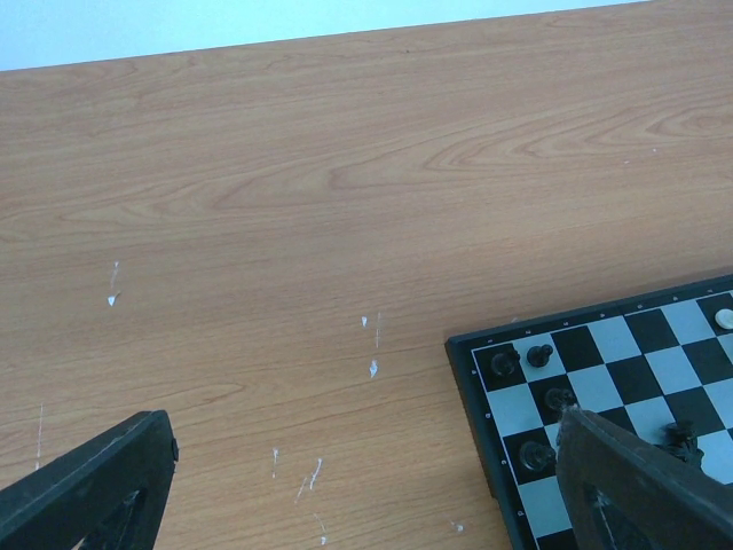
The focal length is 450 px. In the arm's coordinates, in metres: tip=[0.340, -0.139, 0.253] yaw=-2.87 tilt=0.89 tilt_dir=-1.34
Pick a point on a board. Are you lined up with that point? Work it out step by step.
Board: at (596, 378)
Spot straight below the gripper: (351, 479)
Error right in the image ≈ 0.180 m
Error up in the image ≈ 0.065 m
Image right, in the arm's axes = (cos(yaw), sin(yaw)) = (cos(-2.87), sin(-2.87)) = (-0.963, -0.268)
Image up, in the arm's axes = (-sin(yaw), cos(yaw)) = (0.268, -0.963)
Move = error right × image right + error up × image up = 0.180 × (-0.963, -0.268) + 0.065 × (0.268, -0.963) = (-0.156, -0.111) m
Goal = tip + move = (0.340, -0.139) + (-0.156, -0.111) = (0.184, -0.250) m
Length of the move = √((-0.156)² + (-0.111)²) = 0.191 m
Lined up (within 0.02 m)? 0.191 ≥ 0.02, so no
